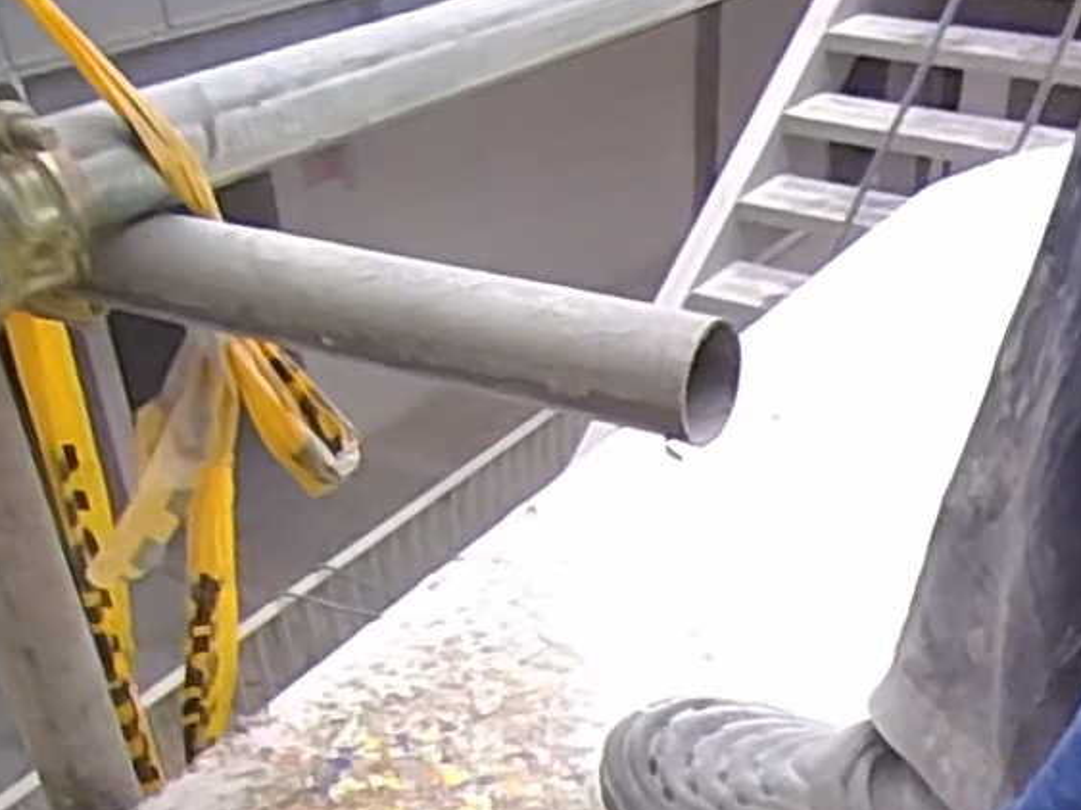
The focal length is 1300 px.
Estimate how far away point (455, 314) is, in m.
0.497
